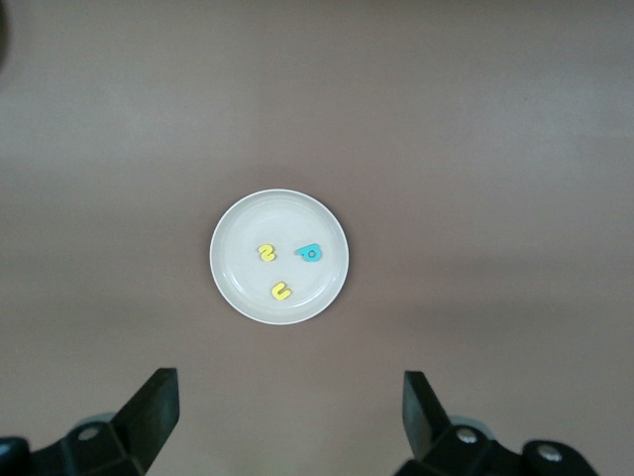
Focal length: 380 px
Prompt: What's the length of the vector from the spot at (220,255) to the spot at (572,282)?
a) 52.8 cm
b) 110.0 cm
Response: a)

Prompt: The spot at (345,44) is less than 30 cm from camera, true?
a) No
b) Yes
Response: a)

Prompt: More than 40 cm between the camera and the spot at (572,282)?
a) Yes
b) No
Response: a)

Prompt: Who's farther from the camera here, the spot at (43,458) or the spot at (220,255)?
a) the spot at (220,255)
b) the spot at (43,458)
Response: a)

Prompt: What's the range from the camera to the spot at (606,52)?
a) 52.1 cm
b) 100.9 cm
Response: a)

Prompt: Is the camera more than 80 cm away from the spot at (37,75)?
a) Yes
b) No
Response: b)

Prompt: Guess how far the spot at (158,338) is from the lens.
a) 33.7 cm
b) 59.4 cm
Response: b)

